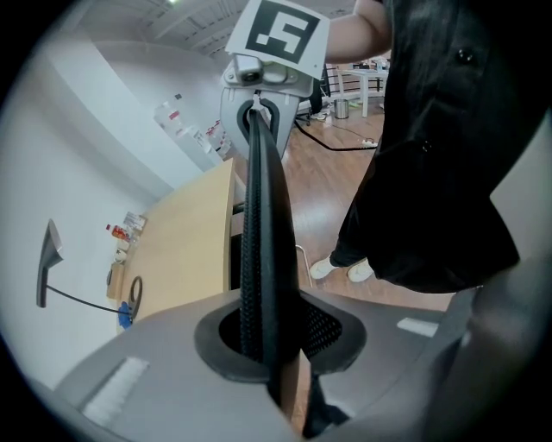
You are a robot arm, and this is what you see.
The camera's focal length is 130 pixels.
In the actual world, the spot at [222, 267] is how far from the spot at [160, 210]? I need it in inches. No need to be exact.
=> My estimate is 25 inches.
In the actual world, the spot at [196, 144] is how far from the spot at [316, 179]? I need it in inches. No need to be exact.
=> My estimate is 63 inches.
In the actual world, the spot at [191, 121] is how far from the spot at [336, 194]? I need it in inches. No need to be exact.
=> My estimate is 109 inches.
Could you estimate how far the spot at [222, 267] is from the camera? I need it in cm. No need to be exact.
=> I'd say 32 centimetres.
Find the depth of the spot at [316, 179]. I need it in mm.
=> 1332 millimetres.
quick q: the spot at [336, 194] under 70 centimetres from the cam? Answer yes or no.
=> No
